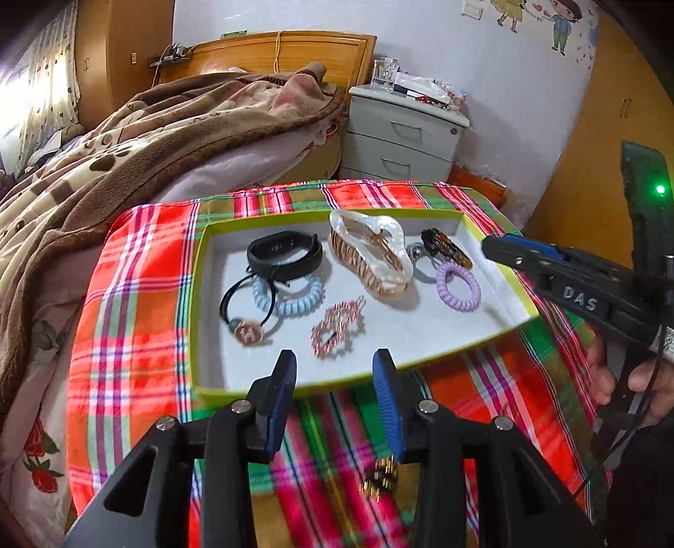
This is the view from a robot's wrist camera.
Give the range difference of pixel <384, 119> relative to pixel <215, 132>. Give it in m. -> 0.28m
Please report the distance between the lens and pixel <417, 276>. Give it in m. -> 0.23m
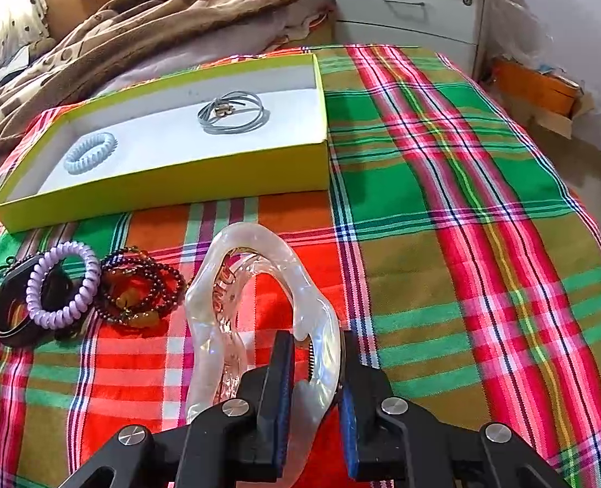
Please report the distance between the lens and pixel <139, 353>. Give it in m. -> 0.14m
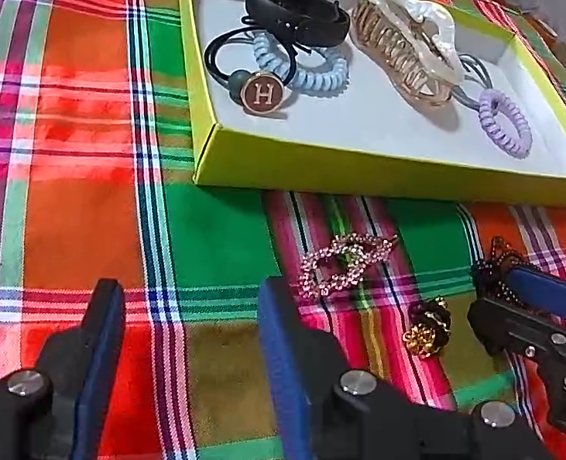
Please report the distance between the lens and pixel <305, 135>. Give it in m. -> 0.22m
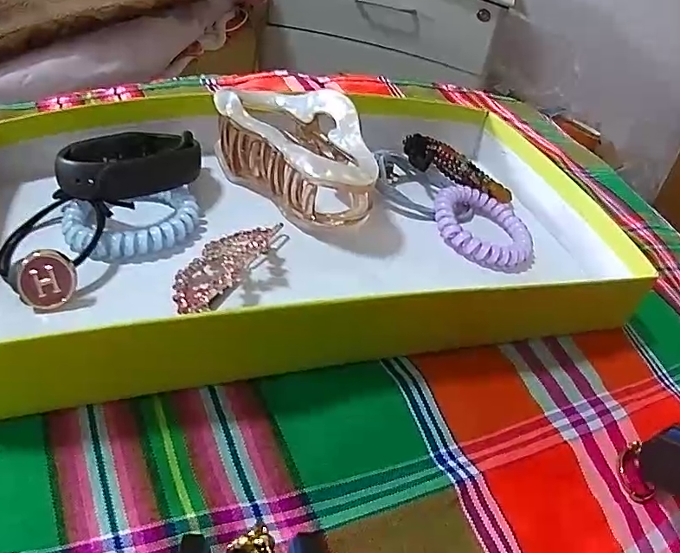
Please report the distance between the lens and pixel <240, 480>. Give it in m. -> 0.13m
